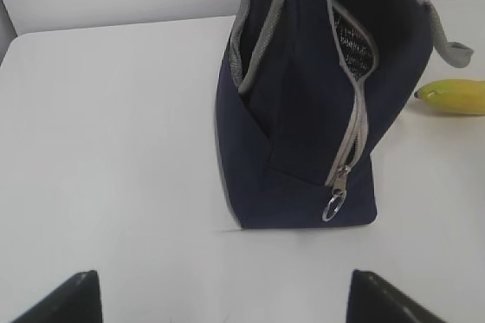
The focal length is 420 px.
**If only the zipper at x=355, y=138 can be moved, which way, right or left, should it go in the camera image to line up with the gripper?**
left

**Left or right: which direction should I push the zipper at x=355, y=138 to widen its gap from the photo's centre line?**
right

